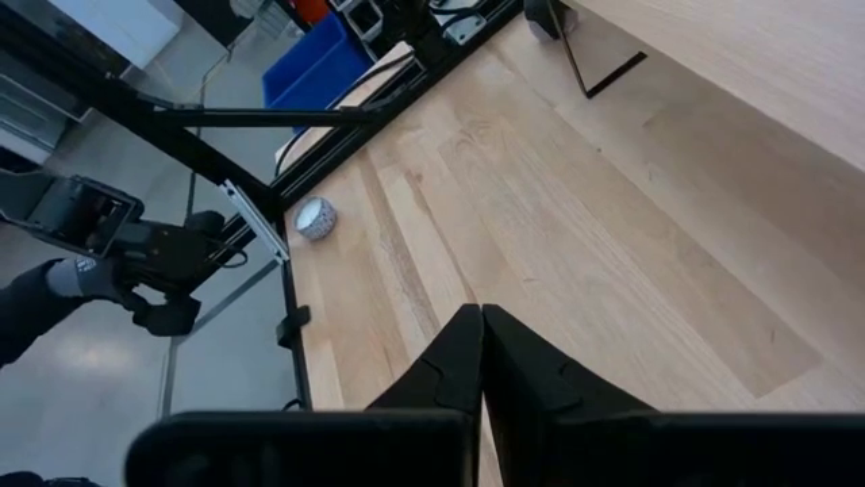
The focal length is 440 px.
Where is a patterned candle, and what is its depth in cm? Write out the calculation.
Pixel: (314, 218)
Endpoints: (301, 233), (330, 203)
Size in the image = √((330 − 301)² + (233 − 203)²) = 42 px
True size ≈ 6.1 cm
Depth = focal length × true size / size in the image = 440 × 6.1 / 42 = 63.9 cm
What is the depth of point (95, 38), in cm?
422.6
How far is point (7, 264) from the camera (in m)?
3.832
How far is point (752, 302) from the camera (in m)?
0.315
